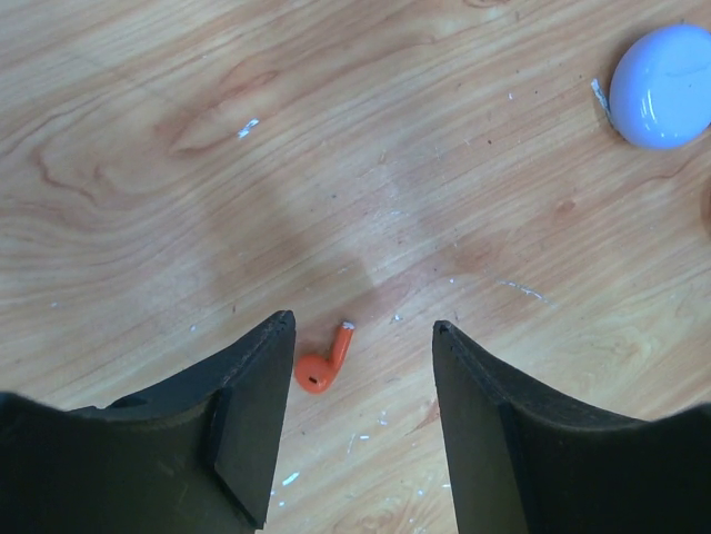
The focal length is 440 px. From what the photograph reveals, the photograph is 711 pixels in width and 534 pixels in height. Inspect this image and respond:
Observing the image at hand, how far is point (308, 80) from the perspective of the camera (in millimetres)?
162

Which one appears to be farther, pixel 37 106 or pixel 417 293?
pixel 417 293

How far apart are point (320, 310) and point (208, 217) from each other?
5.8cm

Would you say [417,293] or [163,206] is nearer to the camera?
[163,206]

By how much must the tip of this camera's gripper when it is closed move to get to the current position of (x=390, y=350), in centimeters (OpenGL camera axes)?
(1.3, -1.7, -4.5)

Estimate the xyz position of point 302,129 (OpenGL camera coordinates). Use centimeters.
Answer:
(-2.3, 5.4, -16.5)

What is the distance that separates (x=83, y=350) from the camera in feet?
0.539

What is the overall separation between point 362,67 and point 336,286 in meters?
0.087

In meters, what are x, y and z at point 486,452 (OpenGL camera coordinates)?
(0.023, -0.033, -0.079)

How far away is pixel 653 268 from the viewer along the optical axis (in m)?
0.219

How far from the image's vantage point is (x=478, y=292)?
0.650 feet

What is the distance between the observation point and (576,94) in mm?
188

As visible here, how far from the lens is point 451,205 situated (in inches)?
7.32

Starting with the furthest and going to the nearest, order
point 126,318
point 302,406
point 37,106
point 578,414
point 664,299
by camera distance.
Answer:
1. point 664,299
2. point 302,406
3. point 126,318
4. point 37,106
5. point 578,414

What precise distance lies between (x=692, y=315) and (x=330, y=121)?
217 mm

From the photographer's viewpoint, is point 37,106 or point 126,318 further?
point 126,318

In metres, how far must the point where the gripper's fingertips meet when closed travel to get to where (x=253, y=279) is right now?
0.051

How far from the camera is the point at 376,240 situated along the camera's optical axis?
0.596 feet

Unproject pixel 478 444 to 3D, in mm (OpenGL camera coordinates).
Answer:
(23, -34, -86)

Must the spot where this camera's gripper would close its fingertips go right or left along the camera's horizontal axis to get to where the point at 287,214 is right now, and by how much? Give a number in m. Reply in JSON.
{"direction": "left", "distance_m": 0.029}

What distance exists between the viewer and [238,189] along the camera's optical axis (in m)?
0.165

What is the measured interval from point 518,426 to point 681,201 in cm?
20.9

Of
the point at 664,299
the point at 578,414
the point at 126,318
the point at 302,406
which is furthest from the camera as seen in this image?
the point at 664,299

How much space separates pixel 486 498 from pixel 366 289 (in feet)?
0.372

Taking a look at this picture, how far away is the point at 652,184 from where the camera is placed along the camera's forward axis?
20.7cm

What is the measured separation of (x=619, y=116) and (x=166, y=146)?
7.29 inches

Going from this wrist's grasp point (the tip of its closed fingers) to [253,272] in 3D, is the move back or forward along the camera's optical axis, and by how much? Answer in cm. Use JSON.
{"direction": "forward", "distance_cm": 2.4}
